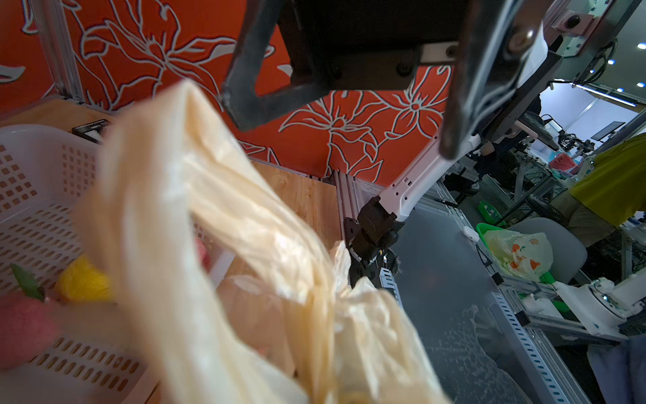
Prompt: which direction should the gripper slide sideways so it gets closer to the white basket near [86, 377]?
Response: left

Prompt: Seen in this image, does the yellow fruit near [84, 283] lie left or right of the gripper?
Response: left

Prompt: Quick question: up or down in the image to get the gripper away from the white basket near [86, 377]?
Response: up

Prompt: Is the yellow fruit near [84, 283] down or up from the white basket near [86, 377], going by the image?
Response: up

